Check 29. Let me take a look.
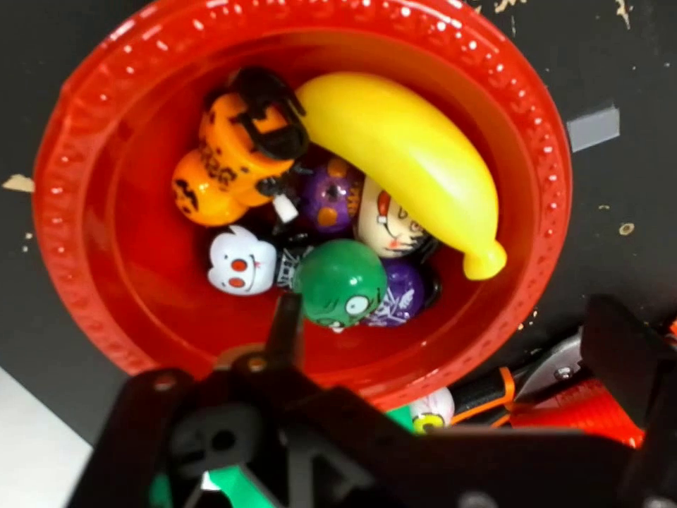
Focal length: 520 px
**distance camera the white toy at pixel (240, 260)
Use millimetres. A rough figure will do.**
about 198 mm

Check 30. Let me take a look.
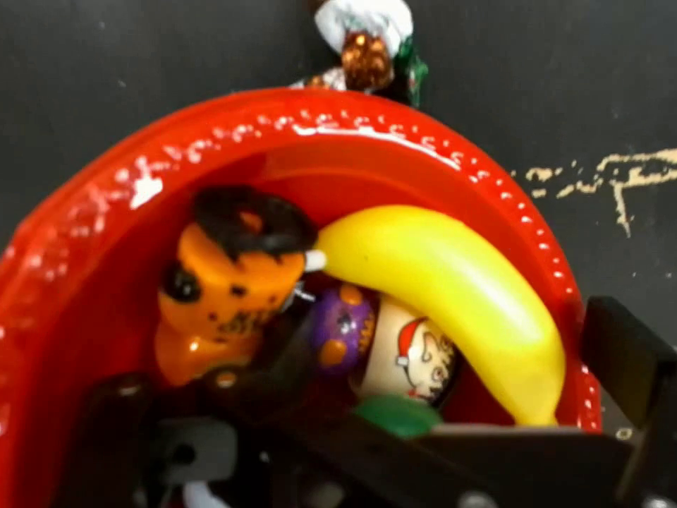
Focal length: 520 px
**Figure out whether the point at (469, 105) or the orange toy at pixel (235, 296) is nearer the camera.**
the orange toy at pixel (235, 296)

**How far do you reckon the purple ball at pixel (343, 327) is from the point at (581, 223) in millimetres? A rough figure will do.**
about 95 mm

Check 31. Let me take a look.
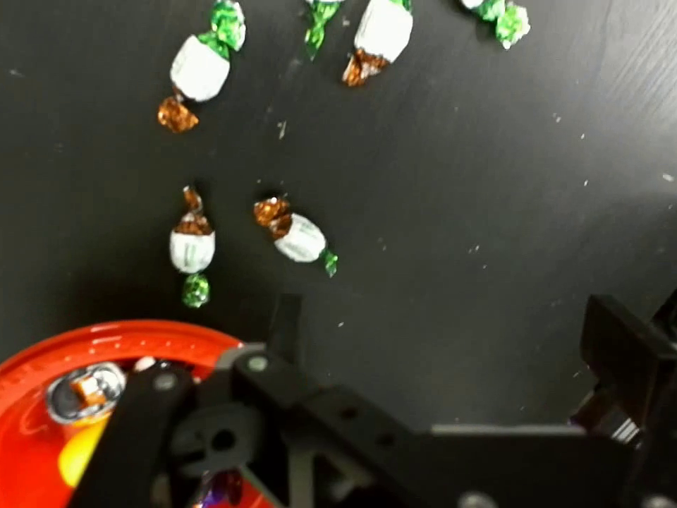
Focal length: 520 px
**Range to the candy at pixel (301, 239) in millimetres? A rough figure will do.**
about 260 mm

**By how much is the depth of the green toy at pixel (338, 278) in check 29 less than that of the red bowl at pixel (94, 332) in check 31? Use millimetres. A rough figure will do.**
48 mm

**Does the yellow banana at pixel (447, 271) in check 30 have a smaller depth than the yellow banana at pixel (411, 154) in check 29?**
yes

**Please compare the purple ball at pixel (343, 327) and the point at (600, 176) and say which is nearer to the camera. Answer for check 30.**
the purple ball at pixel (343, 327)

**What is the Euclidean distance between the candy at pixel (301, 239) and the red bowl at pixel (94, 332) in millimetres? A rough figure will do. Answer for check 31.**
about 103 mm

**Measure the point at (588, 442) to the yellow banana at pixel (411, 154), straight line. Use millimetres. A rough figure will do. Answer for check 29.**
about 92 mm

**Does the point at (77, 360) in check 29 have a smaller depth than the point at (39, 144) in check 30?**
no

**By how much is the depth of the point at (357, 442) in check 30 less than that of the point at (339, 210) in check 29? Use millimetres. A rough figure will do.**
107 mm

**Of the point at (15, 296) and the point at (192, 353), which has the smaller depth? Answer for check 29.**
the point at (192, 353)

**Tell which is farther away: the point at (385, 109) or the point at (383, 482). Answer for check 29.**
the point at (385, 109)

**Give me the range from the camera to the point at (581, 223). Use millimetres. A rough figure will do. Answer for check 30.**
about 178 mm

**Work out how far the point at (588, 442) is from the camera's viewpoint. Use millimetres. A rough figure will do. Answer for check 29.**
about 93 mm

